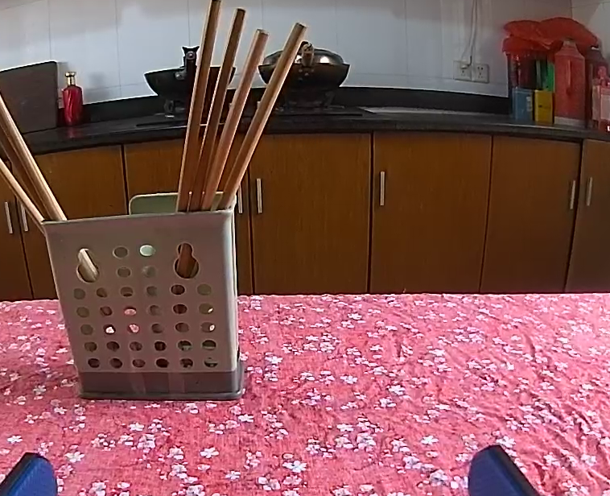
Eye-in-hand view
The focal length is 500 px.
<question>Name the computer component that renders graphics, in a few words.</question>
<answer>The graphics card (GPU)</answer>
<question>From the camera, how far is the spot at pixel <53, 39> (m)? Just the number.</question>
<answer>1.79</answer>
<question>The grey perforated utensil holder at pixel <154, 312> closer than 0.2 m to the lens? (Y/N)</question>
<answer>N</answer>
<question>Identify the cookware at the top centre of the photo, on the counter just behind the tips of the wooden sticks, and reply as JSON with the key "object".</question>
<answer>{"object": "wok with a lid"}</answer>
<question>Of the two, the spot at pixel <446, 109> and the spot at pixel <314, 368>, which one is farther back?</question>
<answer>spot at pixel <446, 109></answer>
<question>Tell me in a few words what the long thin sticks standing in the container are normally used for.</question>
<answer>Picking up food</answer>
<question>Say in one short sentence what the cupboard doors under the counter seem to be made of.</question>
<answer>The cupboard doors seem to be made of wood.</answer>
<question>Who is nearer to the camera, the spot at pixel <385, 65> or the spot at pixel <589, 187>?</question>
<answer>spot at pixel <589, 187></answer>
